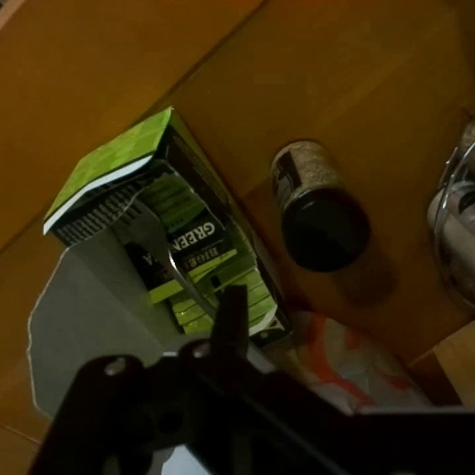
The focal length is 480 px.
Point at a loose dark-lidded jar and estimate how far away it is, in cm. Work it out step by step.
Position in the image: (312, 171)
Edges: (281, 229), (344, 188)
Size in the image = sqrt((344 - 281)^2 + (229 - 188)^2) = 75 px
Actual size: about 3.8 cm
Distance = focal length * actual size / size in the image = 480 * 3.8 / 75 = 24.3 cm
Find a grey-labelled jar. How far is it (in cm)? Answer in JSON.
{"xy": [473, 221], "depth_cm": 27.9}
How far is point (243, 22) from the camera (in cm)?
26.9
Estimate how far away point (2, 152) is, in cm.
29.1
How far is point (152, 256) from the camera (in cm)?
28.7
